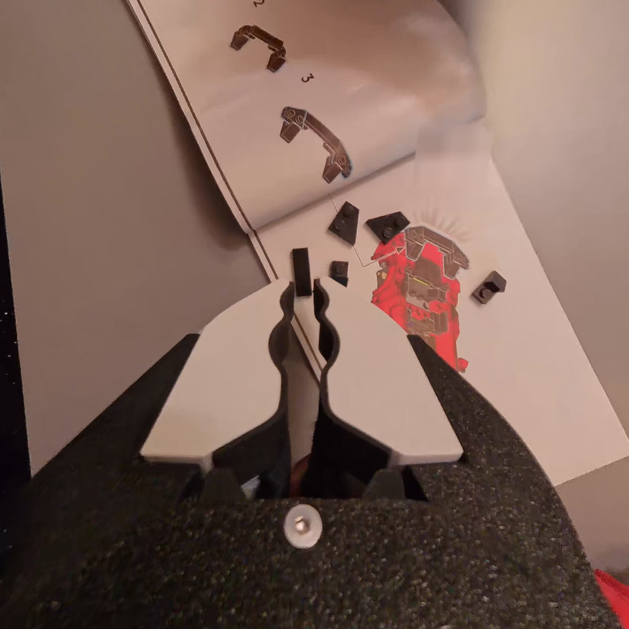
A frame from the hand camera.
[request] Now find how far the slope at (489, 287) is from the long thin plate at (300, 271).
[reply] ~9.4cm.
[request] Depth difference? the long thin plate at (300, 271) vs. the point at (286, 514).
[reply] ~10.9cm.
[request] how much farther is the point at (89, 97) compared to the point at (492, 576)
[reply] ~11.5cm.
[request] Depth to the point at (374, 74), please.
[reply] ~14.1cm.
